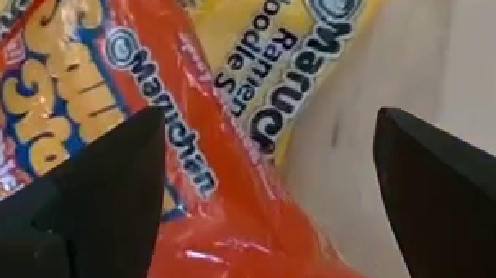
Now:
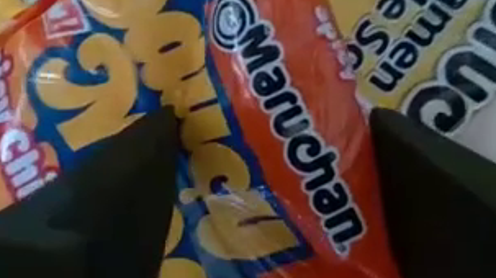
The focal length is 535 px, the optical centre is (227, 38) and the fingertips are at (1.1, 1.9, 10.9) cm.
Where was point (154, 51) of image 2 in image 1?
[64, 70]
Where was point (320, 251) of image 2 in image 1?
[191, 198]
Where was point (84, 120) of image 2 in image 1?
[27, 121]
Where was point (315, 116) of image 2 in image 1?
[181, 109]
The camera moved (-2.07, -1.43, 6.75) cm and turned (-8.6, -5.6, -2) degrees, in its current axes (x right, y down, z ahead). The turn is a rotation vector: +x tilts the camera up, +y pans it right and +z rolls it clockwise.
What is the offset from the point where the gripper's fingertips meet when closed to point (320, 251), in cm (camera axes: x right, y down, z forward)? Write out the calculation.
Same point in image 1: (191, 198)
Lens distortion: small
With the camera's turn undone = (191, 198) rotated by (8.6, 5.6, 2) degrees = (240, 113)
Shift in y = 113 - 251 = -138 px
Pixels from centre = 113 - 38 = 75 px
Depth = (focal length · move down - pixels from centre · move ahead) / shift = (535 · (-1.43) - 75 · 6.75) / (-138) = (-765.05 - 506.25) / (-138) = -1271.3 / (-138) = 9.2 cm
Right of the camera = (x - centre x) · depth / focal length = (320 - 227) · 9.2 / 535 = 1.6 cm
Down from the camera = (y - centre y) · depth / focal length = (251 - 38) · 9.2 / 535 = 3.7 cm
Offset = (right, down, depth) - fingertips = (1.6, 3.7, 9.2) - (1.1, 1.9, 10.9) = (0.5, 1.8, -1.7) cm
Is that point where the fingertips would close? maybe
